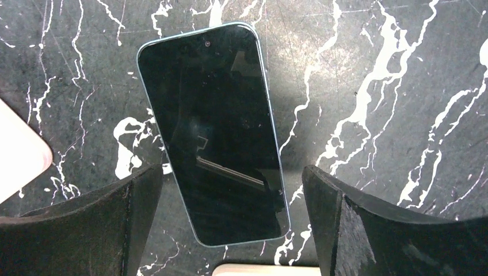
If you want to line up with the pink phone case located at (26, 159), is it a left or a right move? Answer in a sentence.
To grasp the pink phone case located at (26, 159), the jaws have to slide left.
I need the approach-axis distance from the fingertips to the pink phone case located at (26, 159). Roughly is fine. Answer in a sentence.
The gripper's remaining advance to be level with the pink phone case located at (26, 159) is 2 cm.
